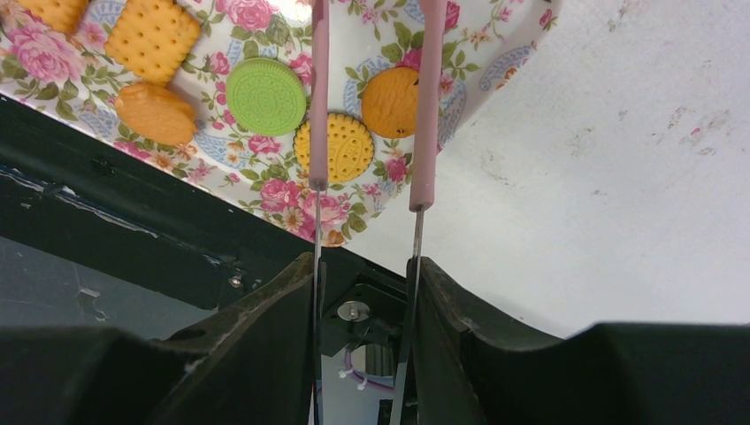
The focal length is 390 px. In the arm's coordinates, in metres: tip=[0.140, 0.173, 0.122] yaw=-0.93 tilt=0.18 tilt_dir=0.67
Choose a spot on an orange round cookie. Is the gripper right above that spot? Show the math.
Orange round cookie: pixel (389, 95)
Going straight down, the gripper lands at: (367, 130)
Offset right in the image: about 0.013 m
Offset up in the image: about 0.023 m
Image right, in the arm's axes = (cos(yaw), sin(yaw)) = (cos(-0.93), sin(-0.93)) = (0.598, -0.802)
Image up, in the arm's axes = (-sin(yaw), cos(yaw)) = (0.802, 0.598)
Move = offset right * image right + offset up * image up = 0.013 * (0.598, -0.802) + 0.023 * (0.802, 0.598) = (0.026, 0.003) m
New position = tip + move = (0.140, 0.173) + (0.026, 0.003) = (0.166, 0.176) m
Distance to move = sqrt(0.026^2 + 0.003^2) = 0.026 m
Lined up (within 0.02 m)? 0.026 >= 0.02, so no
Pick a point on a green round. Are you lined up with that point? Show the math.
Green round: pixel (266, 102)
Going straight down, the gripper lands at: (367, 130)
Offset right in the image: about -0.056 m
Offset up in the image: about 0.019 m
Image right, in the arm's axes = (cos(yaw), sin(yaw)) = (cos(-0.93), sin(-0.93)) = (0.598, -0.802)
Image up, in the arm's axes = (-sin(yaw), cos(yaw)) = (0.802, 0.598)
Move = offset right * image right + offset up * image up = -0.056 * (0.598, -0.802) + 0.019 * (0.802, 0.598) = (-0.018, 0.056) m
New position = tip + move = (0.140, 0.173) + (-0.018, 0.056) = (0.122, 0.229) m
Distance to move = sqrt((-0.018)^2 + 0.056^2) = 0.059 m
Lined up (within 0.02 m)? 0.059 >= 0.02, so no
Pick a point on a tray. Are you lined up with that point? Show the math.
Tray: pixel (61, 77)
Going straight down, the gripper lands at: (367, 130)
Offset right in the image: about -0.172 m
Offset up in the image: about 0.031 m
Image right, in the arm's axes = (cos(yaw), sin(yaw)) = (cos(-0.93), sin(-0.93)) = (0.598, -0.802)
Image up, in the arm's axes = (-sin(yaw), cos(yaw)) = (0.802, 0.598)
Move = offset right * image right + offset up * image up = -0.172 * (0.598, -0.802) + 0.031 * (0.802, 0.598) = (-0.078, 0.156) m
New position = tip + move = (0.140, 0.173) + (-0.078, 0.156) = (0.062, 0.329) m
Distance to move = sqrt((-0.078)^2 + 0.156^2) = 0.174 m
Lined up (within 0.02 m)? 0.174 >= 0.02, so no
